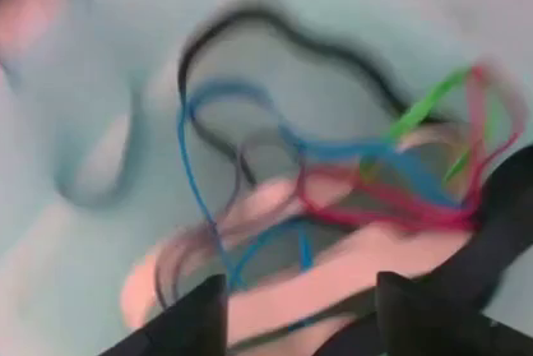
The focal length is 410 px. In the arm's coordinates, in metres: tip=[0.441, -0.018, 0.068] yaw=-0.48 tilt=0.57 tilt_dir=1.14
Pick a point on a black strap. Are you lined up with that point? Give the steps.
Black strap: at (352, 347)
Where the gripper would land: (294, 290)
Offset right in the picture ≈ 0.019 m
Offset up in the picture ≈ -0.019 m
Picture right, in the arm's axes = (cos(yaw), sin(yaw)) = (cos(-0.48), sin(-0.48)) = (0.887, -0.462)
Picture up, in the arm's axes = (-sin(yaw), cos(yaw)) = (0.462, 0.887)
Move = offset right × picture right + offset up × picture up = 0.019 × (0.887, -0.462) + (-0.019) × (0.462, 0.887) = (0.008, -0.026) m
New position = tip + move = (0.441, -0.018) + (0.008, -0.026) = (0.449, -0.044) m
Distance to move = √(0.008² + (-0.026)²) = 0.027 m
Lined up (within 0.02 m)? 0.027 ≥ 0.02, so no
